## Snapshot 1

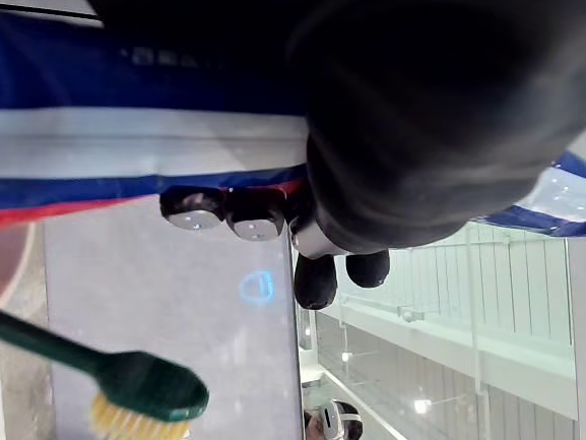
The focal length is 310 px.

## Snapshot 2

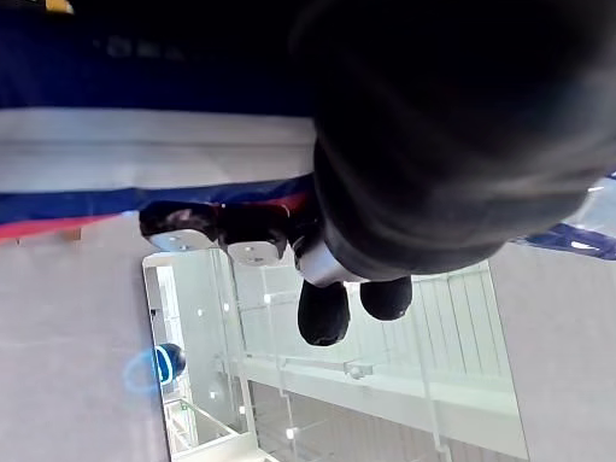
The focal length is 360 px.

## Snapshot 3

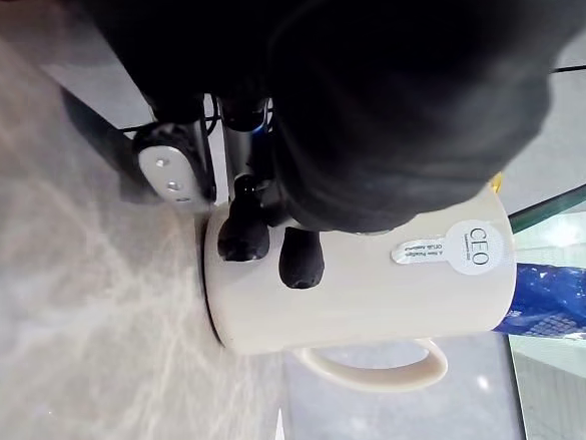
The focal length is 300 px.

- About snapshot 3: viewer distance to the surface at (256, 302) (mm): 115
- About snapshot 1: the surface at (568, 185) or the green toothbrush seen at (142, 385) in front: green toothbrush seen at (142, 385)
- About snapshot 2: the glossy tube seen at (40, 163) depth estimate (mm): 55
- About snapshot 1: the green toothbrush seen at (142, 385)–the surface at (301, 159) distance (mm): 60
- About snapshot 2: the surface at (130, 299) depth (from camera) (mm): 347
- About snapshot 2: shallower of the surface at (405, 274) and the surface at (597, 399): surface at (405, 274)
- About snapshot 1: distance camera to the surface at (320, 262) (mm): 122
